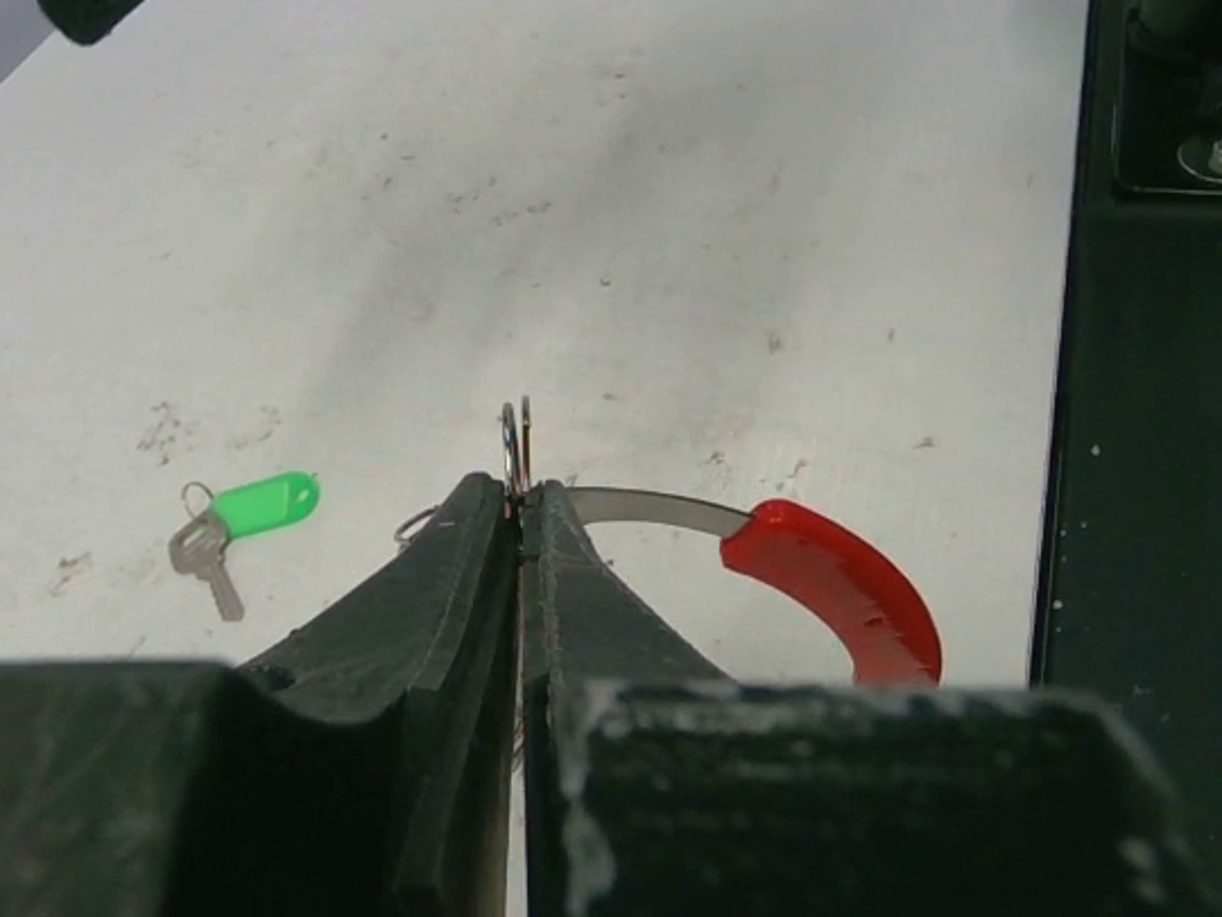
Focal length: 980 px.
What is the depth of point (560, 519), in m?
0.120
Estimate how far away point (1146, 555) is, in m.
0.290
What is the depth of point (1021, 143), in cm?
41.1
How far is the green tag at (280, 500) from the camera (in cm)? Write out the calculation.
Real size ≈ 4.1 cm
Edges: (221, 518), (318, 489)
Apparent size = √((318 − 221)² + (518 − 489)²) = 101 px
Depth = focal length × real size ÷ apparent size = 980 × 4.1 ÷ 101 = 39.8 cm
